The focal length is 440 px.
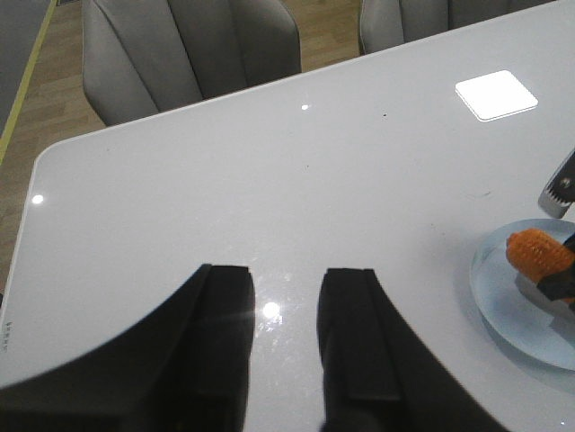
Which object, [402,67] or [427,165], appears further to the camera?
[402,67]

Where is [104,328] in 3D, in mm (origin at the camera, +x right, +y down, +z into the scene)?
(-235, 170, 569)

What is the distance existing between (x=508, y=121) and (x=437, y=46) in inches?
9.57

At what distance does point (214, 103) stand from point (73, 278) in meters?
0.405

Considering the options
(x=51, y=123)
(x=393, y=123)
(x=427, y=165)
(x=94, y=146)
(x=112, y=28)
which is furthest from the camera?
(x=51, y=123)

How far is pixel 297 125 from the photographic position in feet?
2.531

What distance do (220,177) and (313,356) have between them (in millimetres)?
333

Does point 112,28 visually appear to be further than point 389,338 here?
Yes

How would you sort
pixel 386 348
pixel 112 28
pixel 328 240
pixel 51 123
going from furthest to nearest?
1. pixel 51 123
2. pixel 112 28
3. pixel 328 240
4. pixel 386 348

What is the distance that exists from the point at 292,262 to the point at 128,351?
518 mm

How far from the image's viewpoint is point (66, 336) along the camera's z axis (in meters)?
0.572

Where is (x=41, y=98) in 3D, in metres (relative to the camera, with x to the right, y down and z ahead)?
(-1.504, -0.594, 2.712)

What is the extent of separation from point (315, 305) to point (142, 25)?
0.795 m

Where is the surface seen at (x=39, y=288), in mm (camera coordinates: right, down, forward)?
(-353, 131, 630)

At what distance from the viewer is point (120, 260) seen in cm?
64.0

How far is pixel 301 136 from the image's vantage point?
2.463 feet

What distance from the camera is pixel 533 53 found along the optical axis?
0.790 metres

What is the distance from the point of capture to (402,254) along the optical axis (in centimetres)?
56.8

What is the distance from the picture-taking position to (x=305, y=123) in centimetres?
77.0

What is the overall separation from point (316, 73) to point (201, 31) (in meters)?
0.359

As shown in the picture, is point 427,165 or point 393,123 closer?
point 427,165

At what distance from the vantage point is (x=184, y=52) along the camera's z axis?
1.083 m

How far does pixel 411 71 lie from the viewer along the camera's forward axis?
81.7 centimetres
